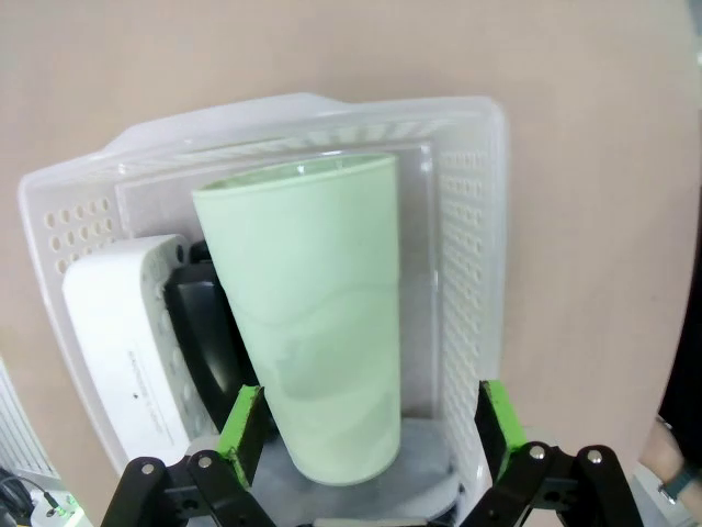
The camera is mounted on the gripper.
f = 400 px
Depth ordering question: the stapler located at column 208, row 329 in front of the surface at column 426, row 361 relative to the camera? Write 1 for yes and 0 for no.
1
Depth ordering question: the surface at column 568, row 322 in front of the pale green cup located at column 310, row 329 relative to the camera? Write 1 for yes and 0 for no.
0
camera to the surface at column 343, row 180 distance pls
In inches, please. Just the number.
5.2
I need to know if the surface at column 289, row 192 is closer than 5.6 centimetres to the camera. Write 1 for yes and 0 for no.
0
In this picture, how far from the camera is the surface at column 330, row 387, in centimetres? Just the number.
16.4
